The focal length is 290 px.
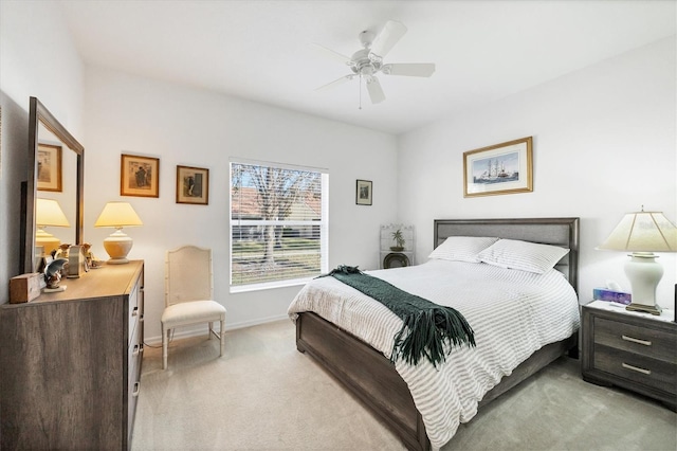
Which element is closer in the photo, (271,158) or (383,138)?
(271,158)

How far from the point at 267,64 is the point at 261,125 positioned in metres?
0.99

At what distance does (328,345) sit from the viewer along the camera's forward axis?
93.2 inches

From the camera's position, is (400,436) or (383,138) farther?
(383,138)

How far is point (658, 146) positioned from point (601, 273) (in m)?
1.15

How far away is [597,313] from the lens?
2258 mm

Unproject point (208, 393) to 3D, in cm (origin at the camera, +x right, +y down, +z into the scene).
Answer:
(-95, 123, 211)

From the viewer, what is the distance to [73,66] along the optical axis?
235cm

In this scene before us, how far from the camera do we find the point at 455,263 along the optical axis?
3.28 metres

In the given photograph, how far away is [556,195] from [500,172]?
64 centimetres

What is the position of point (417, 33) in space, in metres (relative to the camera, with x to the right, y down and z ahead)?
(0.61, -1.49, 2.23)

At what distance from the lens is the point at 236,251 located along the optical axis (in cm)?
352

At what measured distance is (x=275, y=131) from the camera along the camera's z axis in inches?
144

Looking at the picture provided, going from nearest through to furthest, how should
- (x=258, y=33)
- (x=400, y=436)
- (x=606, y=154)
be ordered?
(x=400, y=436) < (x=258, y=33) < (x=606, y=154)

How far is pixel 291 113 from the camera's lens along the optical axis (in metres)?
3.78

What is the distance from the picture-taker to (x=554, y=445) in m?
1.62

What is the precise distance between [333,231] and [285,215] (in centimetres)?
75

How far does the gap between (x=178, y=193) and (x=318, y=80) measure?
1.91m

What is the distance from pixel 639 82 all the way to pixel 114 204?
4.62m

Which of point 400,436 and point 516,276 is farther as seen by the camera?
point 516,276

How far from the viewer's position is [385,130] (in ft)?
15.1

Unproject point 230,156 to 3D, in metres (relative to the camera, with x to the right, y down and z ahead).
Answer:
(-1.28, -0.82, 3.38)

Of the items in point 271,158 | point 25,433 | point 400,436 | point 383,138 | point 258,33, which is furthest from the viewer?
point 383,138
